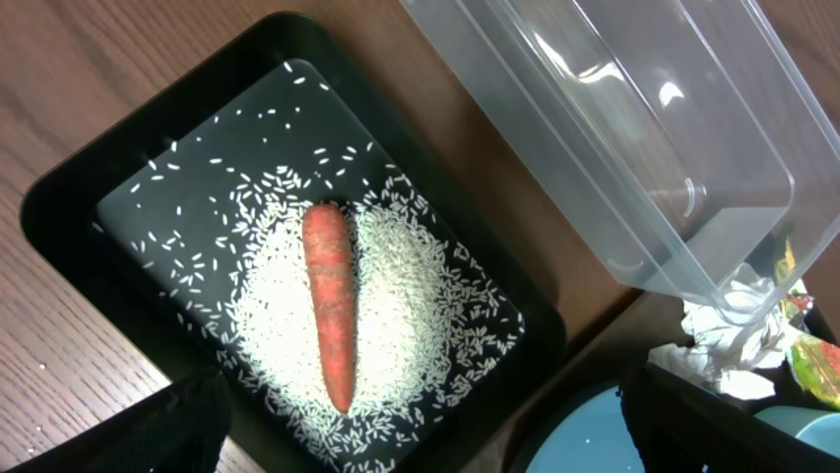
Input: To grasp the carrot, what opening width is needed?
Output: 2.3 centimetres.
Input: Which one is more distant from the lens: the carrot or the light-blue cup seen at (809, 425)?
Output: The light-blue cup.
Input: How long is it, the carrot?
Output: 12.9 centimetres.
